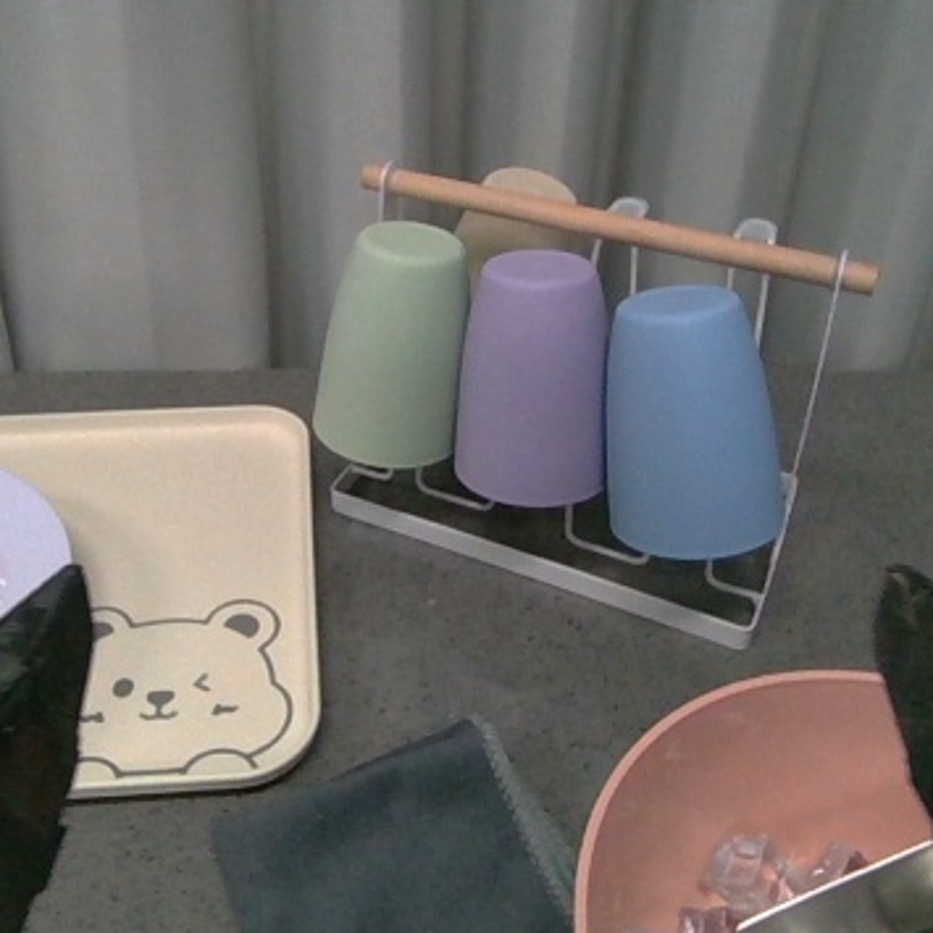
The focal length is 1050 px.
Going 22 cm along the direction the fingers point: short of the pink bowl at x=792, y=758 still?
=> No
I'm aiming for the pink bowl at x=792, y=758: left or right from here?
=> right
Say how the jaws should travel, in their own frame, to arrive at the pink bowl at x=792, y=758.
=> Right 13.7 cm; down 23.5 cm; forward 17.0 cm
